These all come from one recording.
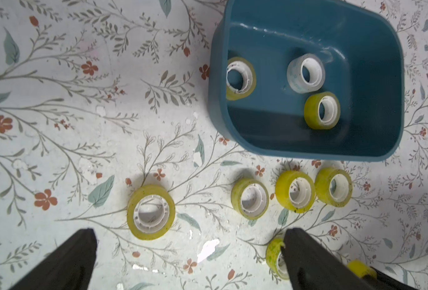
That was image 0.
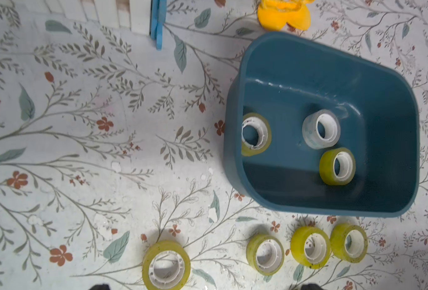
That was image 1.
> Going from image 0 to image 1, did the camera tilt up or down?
up
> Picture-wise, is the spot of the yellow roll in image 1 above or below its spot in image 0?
below
